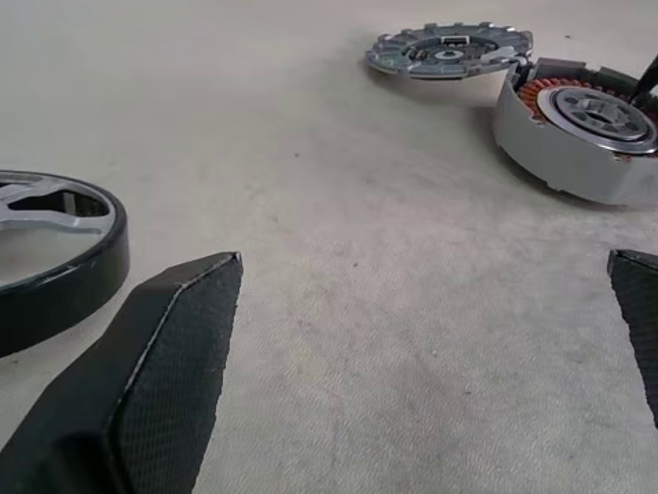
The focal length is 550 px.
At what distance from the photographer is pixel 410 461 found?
4.86 inches

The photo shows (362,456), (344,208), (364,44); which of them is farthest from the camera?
(364,44)

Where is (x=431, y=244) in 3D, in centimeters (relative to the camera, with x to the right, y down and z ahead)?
(3.4, -0.1, 18.0)

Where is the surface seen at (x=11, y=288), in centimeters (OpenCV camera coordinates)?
(-5.9, 0.8, 10.6)

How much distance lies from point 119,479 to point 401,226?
13.5cm

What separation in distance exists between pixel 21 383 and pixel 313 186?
0.348 feet

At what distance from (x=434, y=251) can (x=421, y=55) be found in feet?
0.476

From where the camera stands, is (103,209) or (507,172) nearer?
(103,209)

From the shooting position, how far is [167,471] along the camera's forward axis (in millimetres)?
72

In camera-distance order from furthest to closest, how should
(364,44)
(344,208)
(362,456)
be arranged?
(364,44)
(344,208)
(362,456)

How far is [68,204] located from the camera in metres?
0.155

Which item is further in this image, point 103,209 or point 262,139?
point 262,139

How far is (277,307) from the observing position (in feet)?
0.496

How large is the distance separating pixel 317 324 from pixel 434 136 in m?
0.120

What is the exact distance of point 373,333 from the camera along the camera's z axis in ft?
0.489

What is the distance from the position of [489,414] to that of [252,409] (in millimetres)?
58

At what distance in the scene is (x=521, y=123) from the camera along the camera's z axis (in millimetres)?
216

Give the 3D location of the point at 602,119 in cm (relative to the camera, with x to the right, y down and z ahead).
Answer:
(11.7, -5.5, 22.2)

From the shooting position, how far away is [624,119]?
8.79 inches

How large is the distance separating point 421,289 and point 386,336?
0.074ft

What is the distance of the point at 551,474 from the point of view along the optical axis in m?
0.125

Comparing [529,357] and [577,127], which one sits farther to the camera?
[577,127]

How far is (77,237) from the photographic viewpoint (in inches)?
5.83
